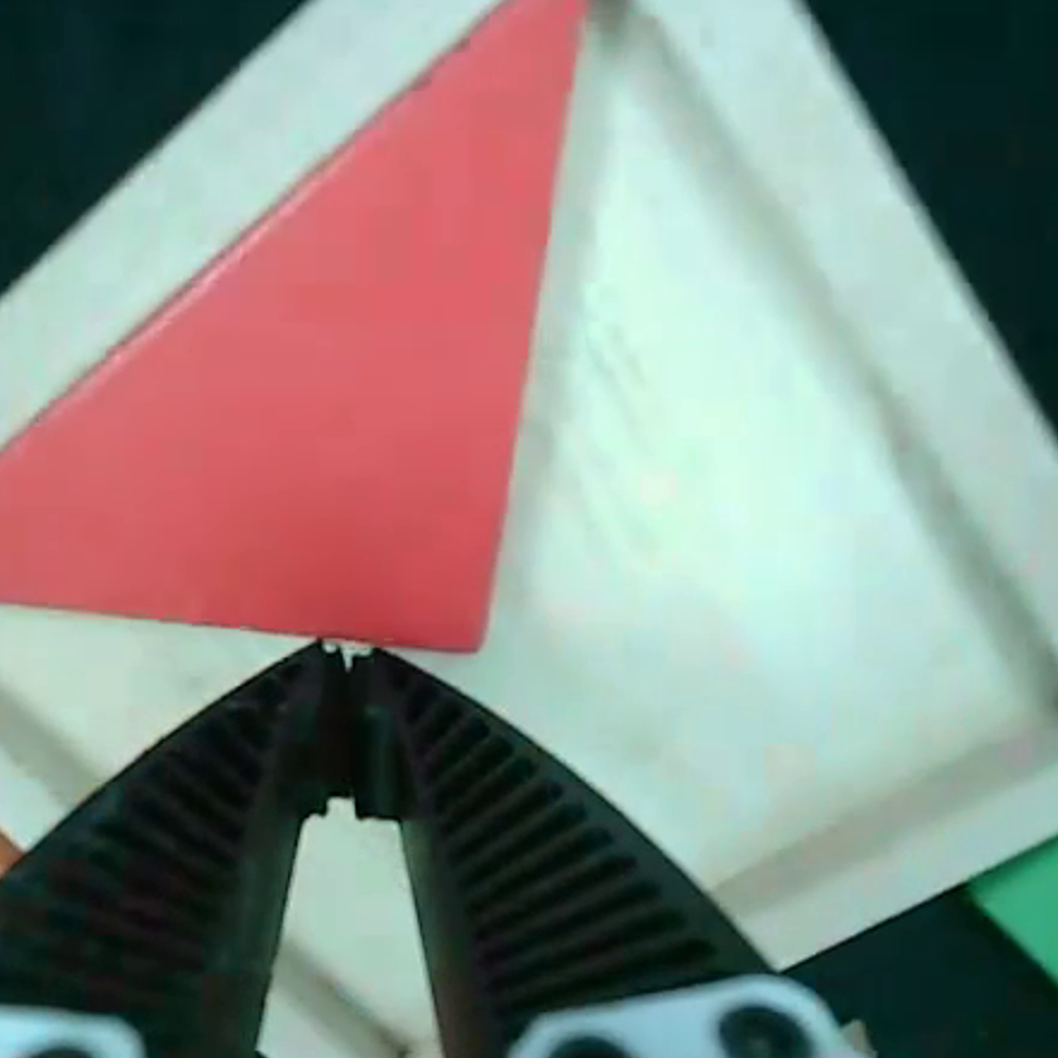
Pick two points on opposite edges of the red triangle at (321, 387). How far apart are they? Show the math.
Physical size ≈ 4.4 cm
Edge pixels: (210, 263), (492, 580)
Size in the image = √((492 - 210)² + (580 - 263)²) = 424 px
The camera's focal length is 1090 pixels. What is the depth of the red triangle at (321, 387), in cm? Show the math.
Distance = focal length × physical size / size in the image = 1090 × 4.4 / 424 = 11.3 cm
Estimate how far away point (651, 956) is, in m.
0.083
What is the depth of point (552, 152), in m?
0.101
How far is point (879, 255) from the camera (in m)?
0.105
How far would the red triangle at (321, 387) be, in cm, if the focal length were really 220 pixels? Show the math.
Distance = focal length × physical size / size in the image = 220 × 4.4 / 424 = 2.3 cm
